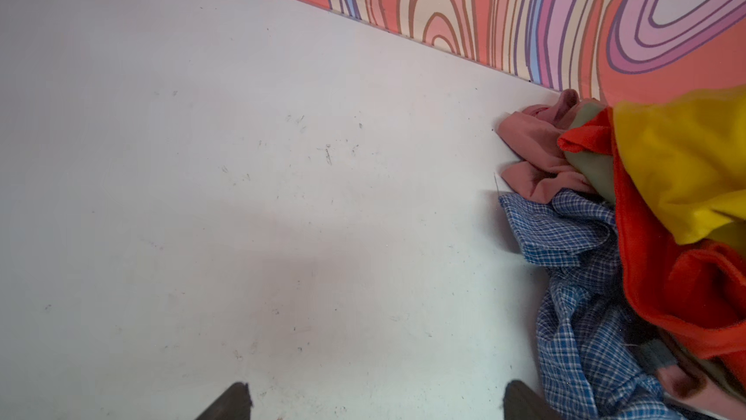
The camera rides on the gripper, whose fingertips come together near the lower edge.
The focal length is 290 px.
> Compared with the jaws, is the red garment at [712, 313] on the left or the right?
Right.
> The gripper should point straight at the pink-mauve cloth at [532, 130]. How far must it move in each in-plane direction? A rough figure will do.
Right 18 cm, up 4 cm.
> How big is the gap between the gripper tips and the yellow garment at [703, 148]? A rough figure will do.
Around 26 cm.
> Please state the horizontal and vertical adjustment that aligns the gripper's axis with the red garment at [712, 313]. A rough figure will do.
Right 20 cm, down 3 cm.
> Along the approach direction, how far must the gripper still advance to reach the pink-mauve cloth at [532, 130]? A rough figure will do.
Around 28 cm.
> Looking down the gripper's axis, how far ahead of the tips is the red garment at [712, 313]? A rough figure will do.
Around 7 cm.
